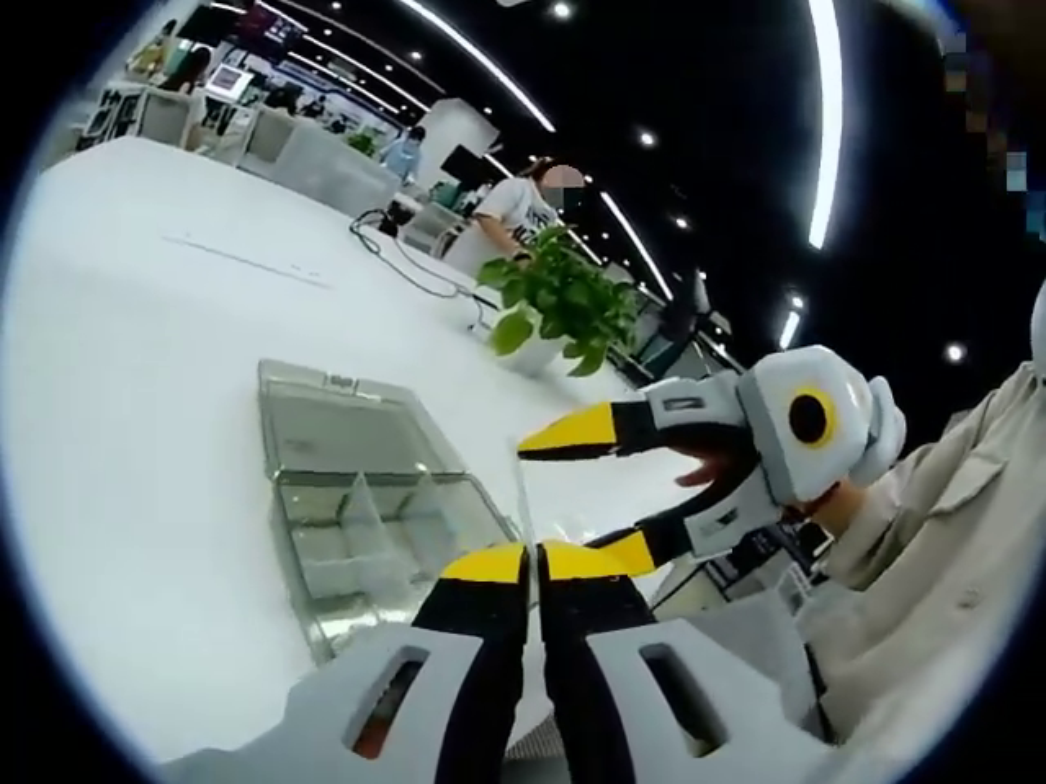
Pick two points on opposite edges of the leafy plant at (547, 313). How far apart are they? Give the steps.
Physical size ≈ 27.6 cm
Edge pixels: (492, 345), (608, 279)
Size in the image = √((608 − 492)² + (345 − 279)²) = 133 px
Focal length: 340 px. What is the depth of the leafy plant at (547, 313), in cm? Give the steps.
Distance = focal length × physical size / size in the image = 340 × 27.6 / 133 = 70.6 cm
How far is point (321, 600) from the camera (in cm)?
14.2
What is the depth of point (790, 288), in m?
3.31
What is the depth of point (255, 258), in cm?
34.4
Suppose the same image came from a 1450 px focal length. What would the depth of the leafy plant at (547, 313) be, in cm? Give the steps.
Distance = focal length × physical size / size in the image = 1450 × 27.6 / 133 = 300.9 cm
